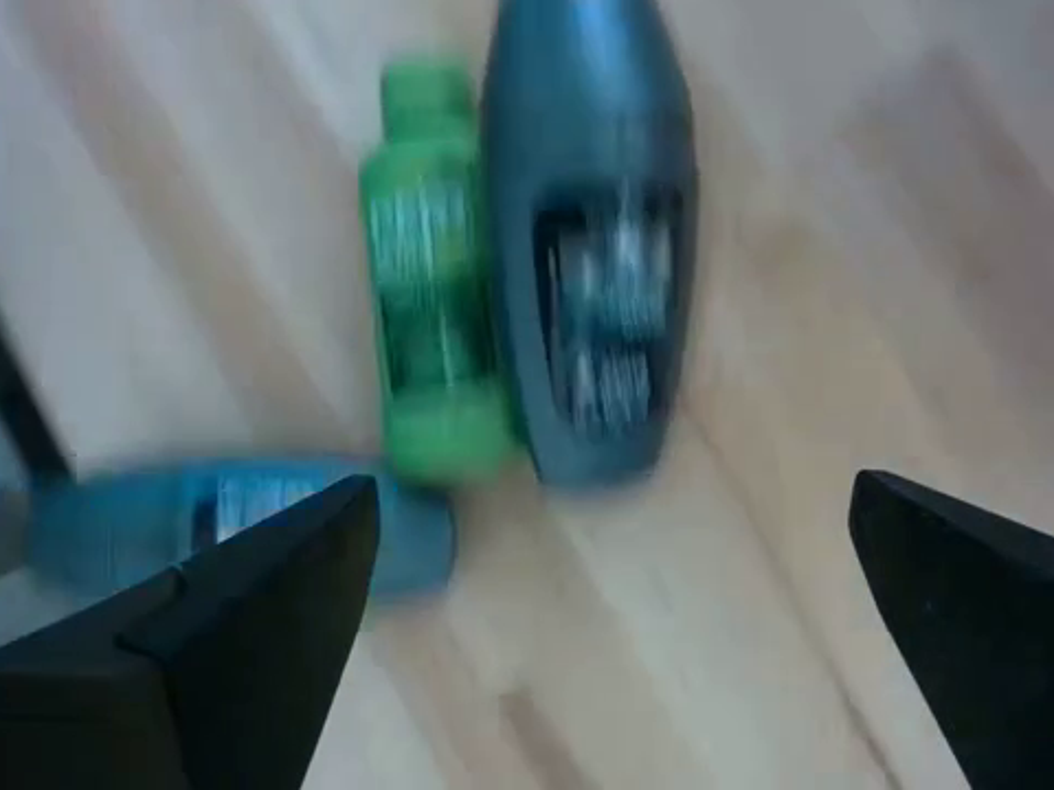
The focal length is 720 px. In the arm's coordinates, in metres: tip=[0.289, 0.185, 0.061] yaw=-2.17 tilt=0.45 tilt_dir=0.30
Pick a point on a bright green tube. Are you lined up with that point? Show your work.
Bright green tube: at (424, 297)
Spot straight below the gripper: (712, 451)
Error right in the picture ≈ -0.062 m
Error up in the picture ≈ 0.035 m
Picture right, in the arm's axes = (cos(yaw), sin(yaw)) = (cos(-2.17), sin(-2.17)) = (-0.564, -0.826)
Picture up, in the arm's axes = (-sin(yaw), cos(yaw)) = (0.826, -0.564)
Move = error right · picture right + error up · picture up = -0.062 · (-0.564, -0.826) + 0.035 · (0.826, -0.564) = (0.064, 0.031) m
Target = tip + move = (0.289, 0.185) + (0.064, 0.031) = (0.353, 0.216) m
Length of the move = √(0.064² + 0.031²) = 0.071 m
Lined up (within 0.02 m)? 0.071 ≥ 0.02, so no
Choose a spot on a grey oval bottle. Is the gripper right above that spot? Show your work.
Grey oval bottle: at (591, 242)
Spot straight below the gripper: (712, 451)
Error right in the picture ≈ -0.019 m
Error up in the picture ≈ 0.045 m
Picture right, in the arm's axes = (cos(yaw), sin(yaw)) = (cos(-2.17), sin(-2.17)) = (-0.564, -0.826)
Picture up, in the arm's axes = (-sin(yaw), cos(yaw)) = (0.826, -0.564)
Move = error right · picture right + error up · picture up = -0.019 · (-0.564, -0.826) + 0.045 · (0.826, -0.564) = (0.048, -0.010) m
Target = tip + move = (0.289, 0.185) + (0.048, -0.010) = (0.337, 0.175) m
Length of the move = √(0.048² + (-0.010)²) = 0.049 m
Lined up (within 0.02 m)? 0.049 ≥ 0.02, so no
